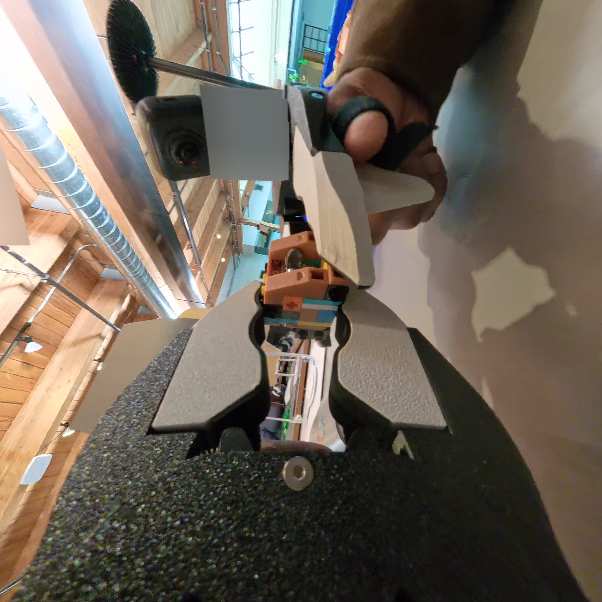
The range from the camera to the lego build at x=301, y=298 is 0.10 m.
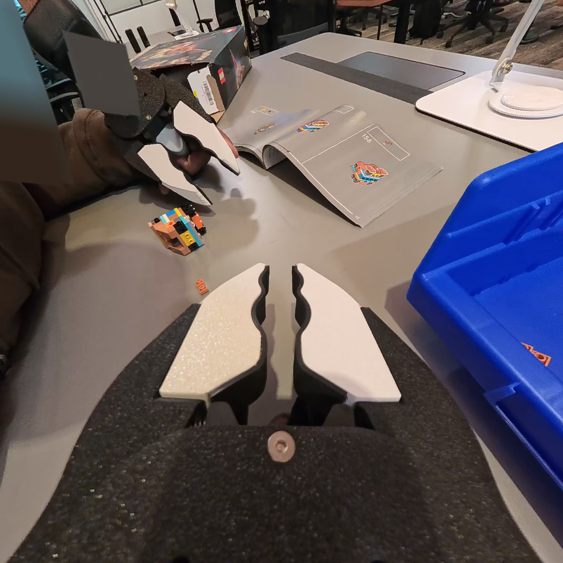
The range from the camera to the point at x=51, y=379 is 0.19 m.
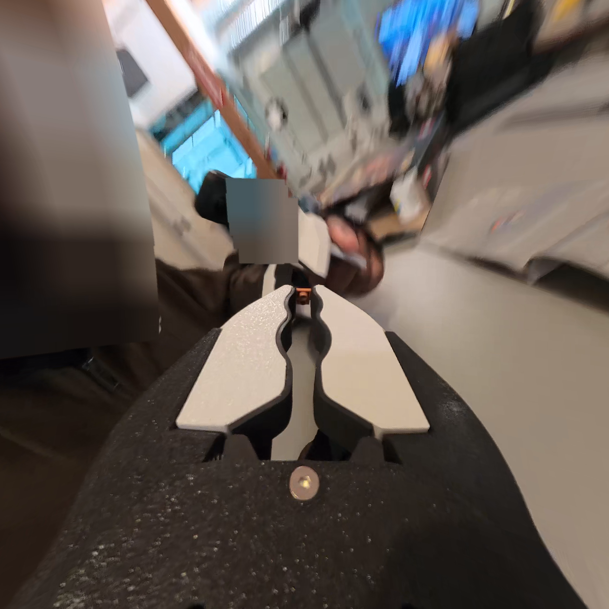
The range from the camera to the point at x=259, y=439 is 0.07 m.
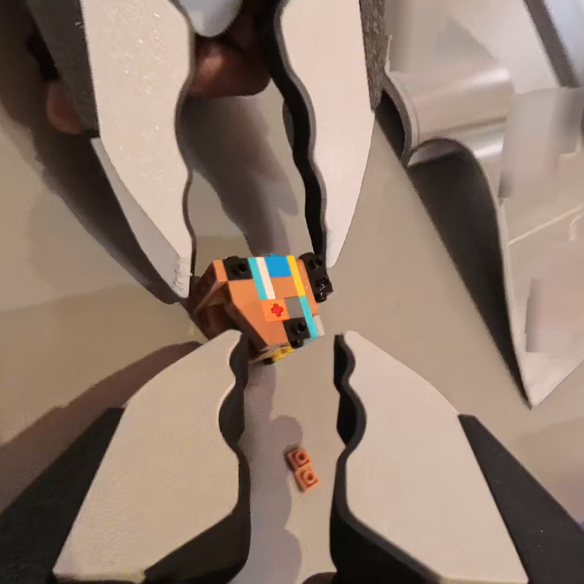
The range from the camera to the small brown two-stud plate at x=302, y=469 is 0.16 m.
